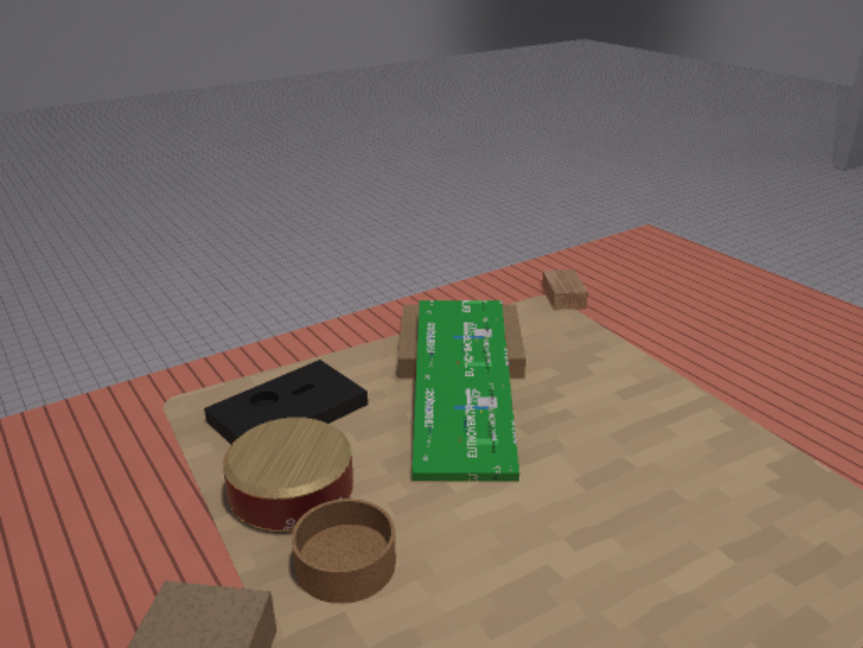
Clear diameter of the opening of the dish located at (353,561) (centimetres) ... 5.7 cm
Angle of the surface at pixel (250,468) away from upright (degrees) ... 90°
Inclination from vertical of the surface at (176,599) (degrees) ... 90°
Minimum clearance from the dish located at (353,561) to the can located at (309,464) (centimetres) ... 0.7 cm
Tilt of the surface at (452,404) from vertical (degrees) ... 82°
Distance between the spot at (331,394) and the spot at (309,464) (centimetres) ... 11.7 cm
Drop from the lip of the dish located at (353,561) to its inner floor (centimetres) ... 1.9 cm
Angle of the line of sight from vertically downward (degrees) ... 62°
